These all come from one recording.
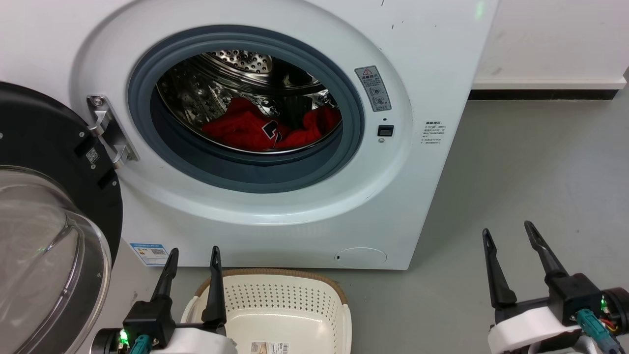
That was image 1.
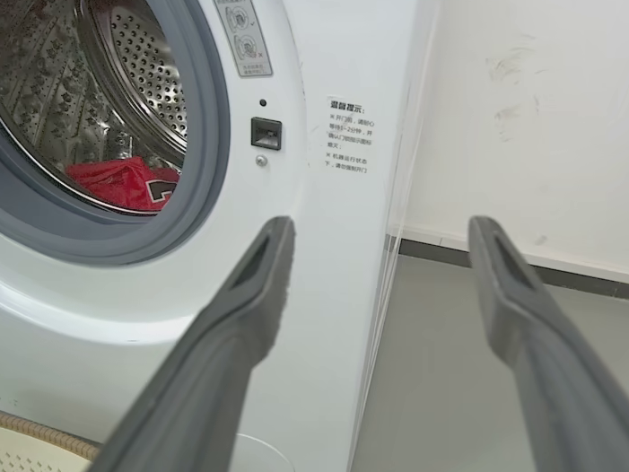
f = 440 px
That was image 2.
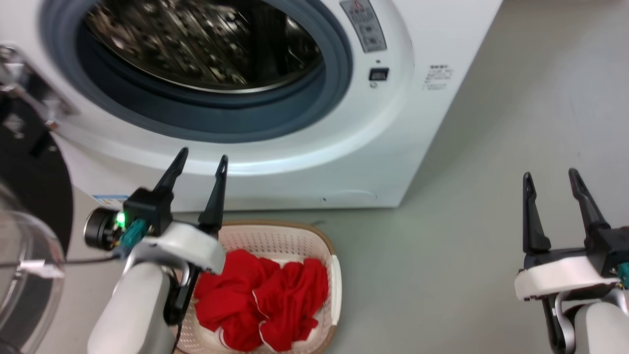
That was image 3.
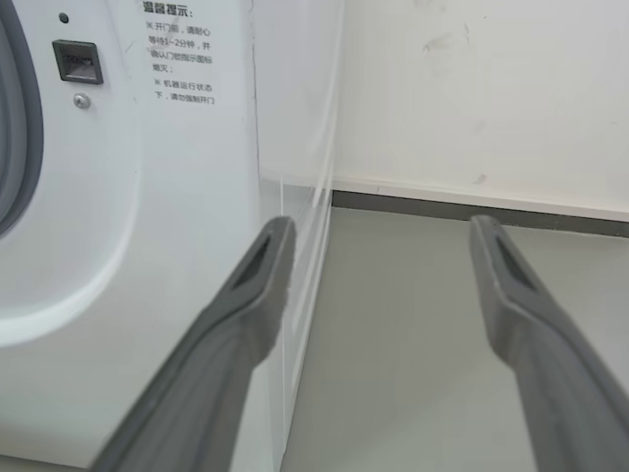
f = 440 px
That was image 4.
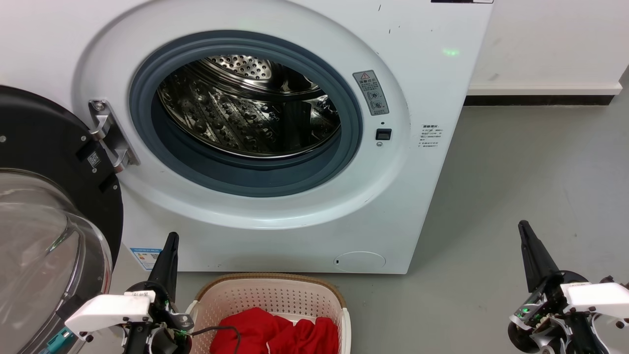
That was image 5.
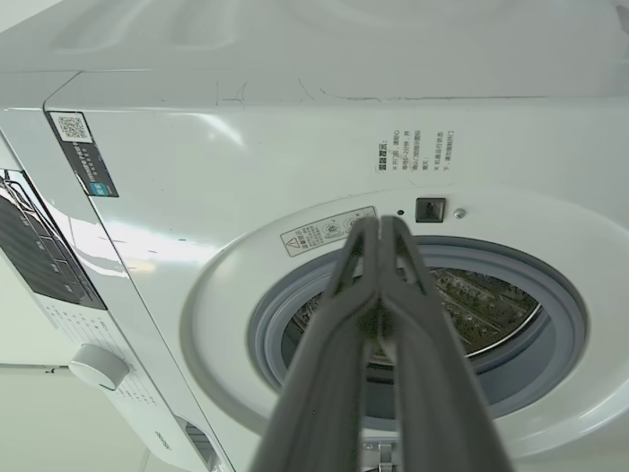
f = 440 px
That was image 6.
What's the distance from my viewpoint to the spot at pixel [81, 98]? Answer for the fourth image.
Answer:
about 0.261 m
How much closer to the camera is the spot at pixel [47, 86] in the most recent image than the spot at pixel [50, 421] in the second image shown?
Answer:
0.312 m
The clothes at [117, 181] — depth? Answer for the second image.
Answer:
about 0.600 m
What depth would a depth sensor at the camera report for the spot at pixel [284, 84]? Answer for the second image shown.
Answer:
about 0.307 m
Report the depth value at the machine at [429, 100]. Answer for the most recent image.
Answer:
about 0.253 m
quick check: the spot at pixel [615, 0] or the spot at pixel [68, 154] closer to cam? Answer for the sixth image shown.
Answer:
the spot at pixel [68, 154]
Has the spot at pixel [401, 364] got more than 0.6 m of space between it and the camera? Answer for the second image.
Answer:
yep
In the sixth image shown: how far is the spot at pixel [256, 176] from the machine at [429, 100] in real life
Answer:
about 0.125 m
